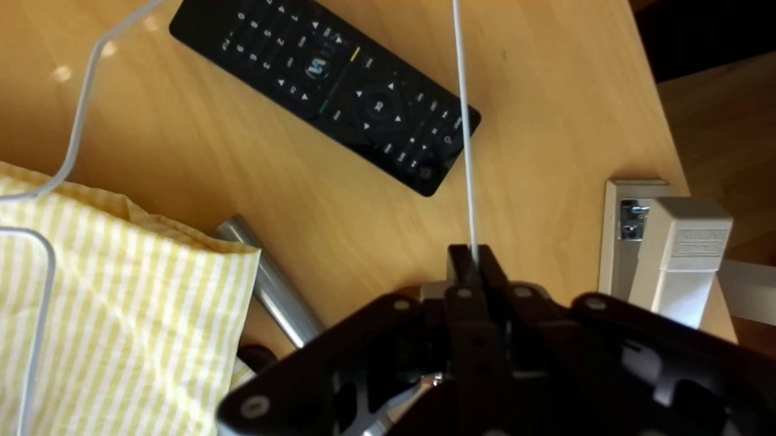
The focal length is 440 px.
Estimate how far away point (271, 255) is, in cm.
27.2
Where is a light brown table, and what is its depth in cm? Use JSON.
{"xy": [545, 151], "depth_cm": 27.2}
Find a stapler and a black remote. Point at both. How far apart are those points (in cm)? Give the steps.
Stapler: pixel (679, 254), depth ≈ 22.4 cm
Black remote: pixel (340, 91), depth ≈ 23.8 cm
Offset across the image ≈ 19.3 cm
Depth offset = 23.8 - 22.4 = 1.4 cm
Total distance = √(offset across the image² + depth offset²) = √(19.3² + 1.4²) = 19.4 cm
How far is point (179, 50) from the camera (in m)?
0.26
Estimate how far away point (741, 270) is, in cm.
37.6
